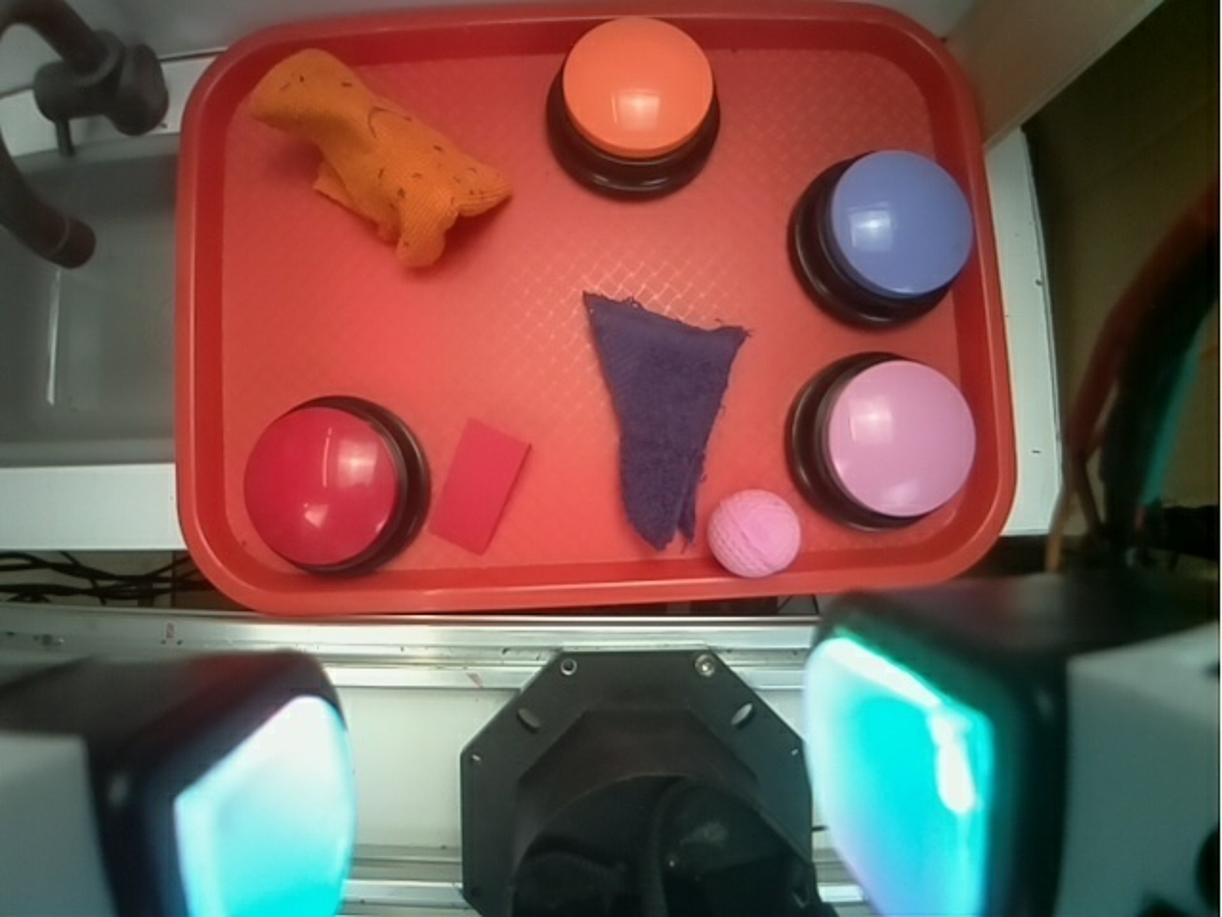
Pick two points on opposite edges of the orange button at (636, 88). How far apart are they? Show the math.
Actual span ≈ 7.2 cm
Opposite edges: (562, 88), (715, 88)
Apparent span = 715 - 562 = 153 px
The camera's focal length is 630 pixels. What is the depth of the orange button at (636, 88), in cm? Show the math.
Distance from the camera = focal length · actual span / apparent span = 630 · 7.2 / 153 = 29.6 cm
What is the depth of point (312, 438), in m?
0.276
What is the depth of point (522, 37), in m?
0.316
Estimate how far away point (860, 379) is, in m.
0.282
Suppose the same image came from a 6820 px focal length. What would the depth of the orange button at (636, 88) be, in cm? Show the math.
Distance from the camera = focal length · actual span / apparent span = 6820 · 7.2 / 153 = 320.9 cm
